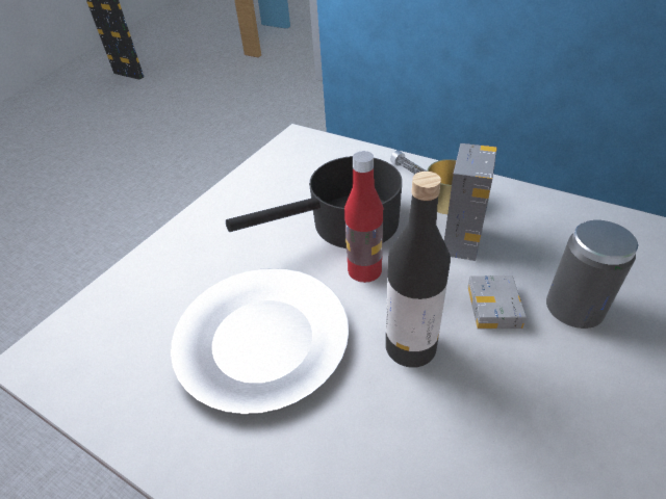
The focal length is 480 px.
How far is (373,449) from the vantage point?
60.2 centimetres

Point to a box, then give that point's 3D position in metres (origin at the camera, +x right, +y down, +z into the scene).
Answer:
(495, 301), at (0.250, 0.081, 0.729)

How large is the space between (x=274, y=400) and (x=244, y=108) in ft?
7.620

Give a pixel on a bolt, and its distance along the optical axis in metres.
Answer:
[405,162], 1.035 metres

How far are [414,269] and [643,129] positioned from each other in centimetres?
74.1

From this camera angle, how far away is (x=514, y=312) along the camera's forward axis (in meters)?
0.712

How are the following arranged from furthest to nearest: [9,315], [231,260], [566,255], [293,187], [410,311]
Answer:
[9,315]
[293,187]
[231,260]
[566,255]
[410,311]

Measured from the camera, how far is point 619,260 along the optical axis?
24.36 inches

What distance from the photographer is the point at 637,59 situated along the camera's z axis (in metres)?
0.910

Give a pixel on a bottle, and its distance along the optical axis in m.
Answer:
(363, 222), 0.722 m

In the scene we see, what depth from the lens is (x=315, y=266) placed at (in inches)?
33.34

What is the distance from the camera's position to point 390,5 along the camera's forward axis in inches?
42.99

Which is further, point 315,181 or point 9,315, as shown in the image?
point 9,315

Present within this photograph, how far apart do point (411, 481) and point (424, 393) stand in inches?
4.75

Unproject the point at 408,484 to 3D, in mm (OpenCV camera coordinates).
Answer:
(90, 282, 568)

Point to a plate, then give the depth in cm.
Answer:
(259, 340), 73.1 cm

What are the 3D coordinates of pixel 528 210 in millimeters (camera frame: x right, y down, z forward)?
(381, -76, 928)

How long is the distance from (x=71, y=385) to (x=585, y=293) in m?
0.750

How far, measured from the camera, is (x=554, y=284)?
0.717 m

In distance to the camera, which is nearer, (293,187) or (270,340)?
(270,340)

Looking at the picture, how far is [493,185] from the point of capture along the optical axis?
993mm
